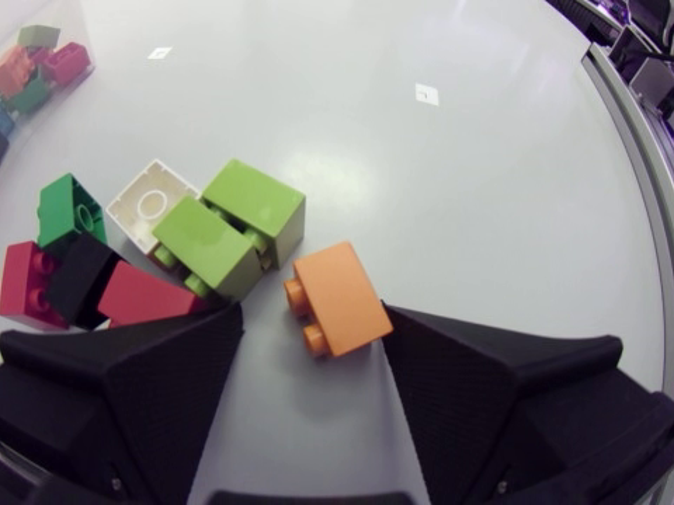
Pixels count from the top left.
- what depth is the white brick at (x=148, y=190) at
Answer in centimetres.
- The camera is 10.8 centimetres from the white brick at (x=148, y=190).
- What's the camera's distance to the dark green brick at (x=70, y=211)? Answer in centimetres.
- It's 9.1 centimetres away.
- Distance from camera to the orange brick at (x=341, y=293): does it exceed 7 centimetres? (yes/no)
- Yes.
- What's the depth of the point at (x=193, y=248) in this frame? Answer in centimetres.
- The point at (x=193, y=248) sits about 9.3 centimetres away.
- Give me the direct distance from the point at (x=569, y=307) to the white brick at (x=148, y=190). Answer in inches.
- About 8.1 inches.
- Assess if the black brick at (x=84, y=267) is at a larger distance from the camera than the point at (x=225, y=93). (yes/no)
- No.
